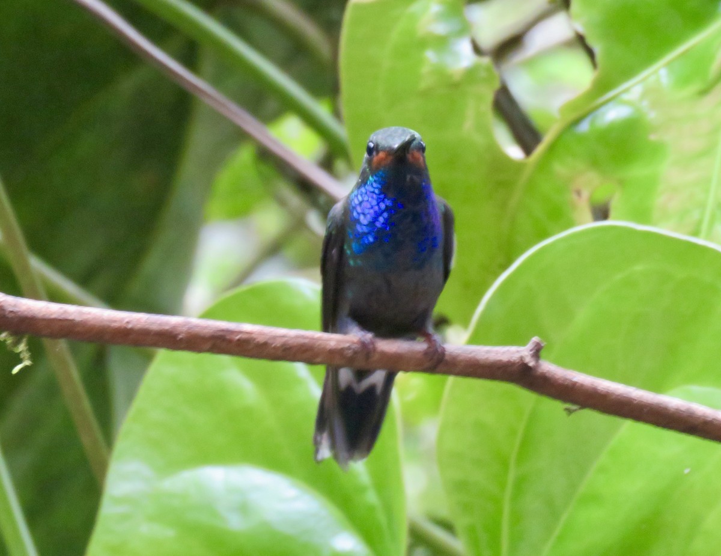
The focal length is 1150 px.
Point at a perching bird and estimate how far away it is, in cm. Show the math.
Position in the image: (380, 281)
Endpoints: (342, 465), (408, 130)
Size in pixels = √((408 - 342)² + (465 - 130)²) = 341 px
Actual size ≈ 8.7 cm
Depth = focal length × actual size / size in pixels = 1150 × 8.7 / 341 = 29.3 cm
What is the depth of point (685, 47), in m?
0.270
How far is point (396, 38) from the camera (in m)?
0.276
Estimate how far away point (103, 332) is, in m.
0.215
